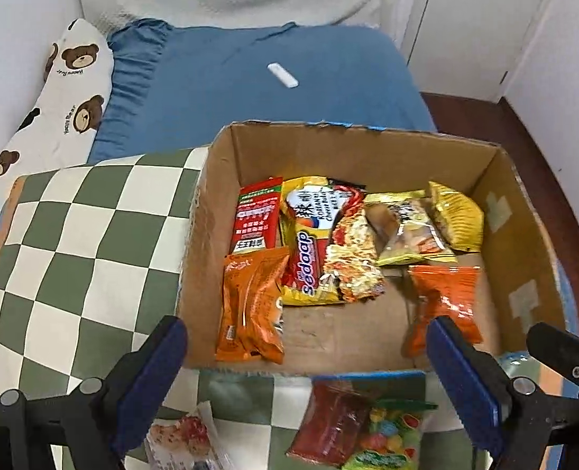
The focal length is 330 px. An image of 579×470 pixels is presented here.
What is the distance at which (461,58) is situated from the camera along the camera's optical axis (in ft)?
5.106

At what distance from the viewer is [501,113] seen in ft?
5.951

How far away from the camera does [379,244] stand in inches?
13.77

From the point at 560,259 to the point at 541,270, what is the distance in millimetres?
1547

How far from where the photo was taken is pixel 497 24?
1.306m

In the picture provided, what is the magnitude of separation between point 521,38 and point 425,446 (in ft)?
7.319

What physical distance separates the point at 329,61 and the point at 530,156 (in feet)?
4.870

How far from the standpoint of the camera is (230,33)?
3.907 ft

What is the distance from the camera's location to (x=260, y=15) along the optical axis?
121.2cm

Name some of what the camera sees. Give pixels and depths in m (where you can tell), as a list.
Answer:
- colourful candy bag [385,444]: 0.249 m
- yellow noodle pack [309,249]: 0.318 m
- clear cookie wrapper [182,444]
- cardboard box [219,196]: 0.325 m
- green-and-white checkered blanket [81,249]: 0.345 m
- dark red packet [332,423]: 0.276 m

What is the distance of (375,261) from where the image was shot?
1.047 feet

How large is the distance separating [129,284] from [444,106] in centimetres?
204.5

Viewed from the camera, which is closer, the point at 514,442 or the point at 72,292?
the point at 514,442

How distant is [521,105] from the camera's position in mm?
1647

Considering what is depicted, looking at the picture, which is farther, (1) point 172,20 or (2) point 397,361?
(1) point 172,20

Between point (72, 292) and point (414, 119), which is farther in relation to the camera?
point (414, 119)

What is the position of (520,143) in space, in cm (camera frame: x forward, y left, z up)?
(167.7, -150.5, 59.6)

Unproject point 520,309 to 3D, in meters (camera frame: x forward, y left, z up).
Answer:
(0.273, -0.242, -0.081)
